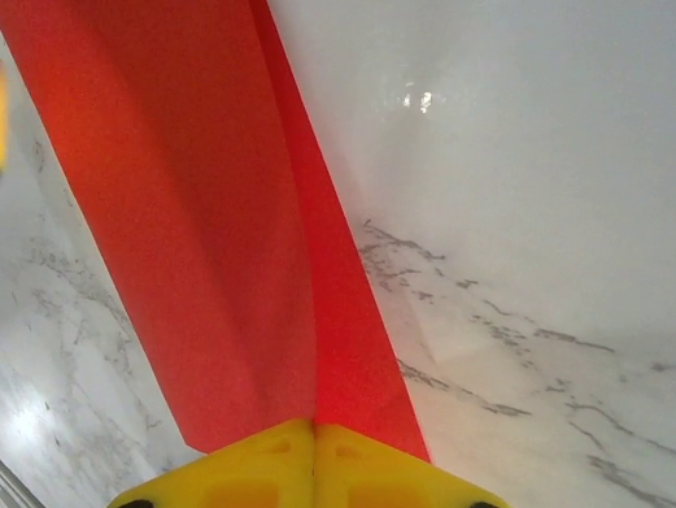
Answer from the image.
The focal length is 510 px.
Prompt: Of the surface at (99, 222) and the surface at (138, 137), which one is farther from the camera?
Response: The surface at (99, 222).

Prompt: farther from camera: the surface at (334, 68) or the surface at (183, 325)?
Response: The surface at (183, 325).

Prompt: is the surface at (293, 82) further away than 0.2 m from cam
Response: No.

